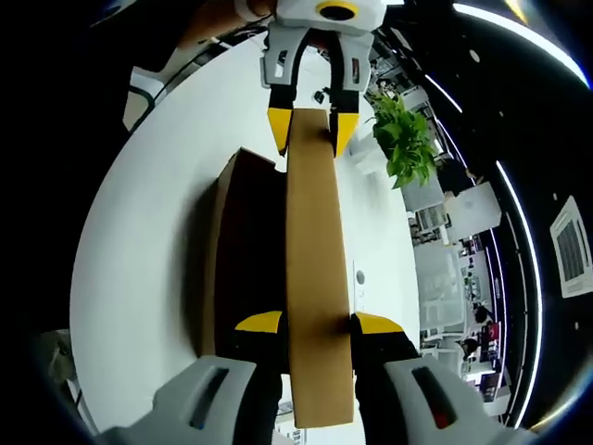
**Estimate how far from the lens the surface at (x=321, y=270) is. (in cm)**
12

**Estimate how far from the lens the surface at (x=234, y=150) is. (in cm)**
35

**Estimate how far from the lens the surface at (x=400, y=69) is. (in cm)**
397

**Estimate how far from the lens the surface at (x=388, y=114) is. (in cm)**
56

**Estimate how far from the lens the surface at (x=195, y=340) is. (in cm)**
20

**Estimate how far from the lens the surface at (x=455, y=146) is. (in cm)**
406

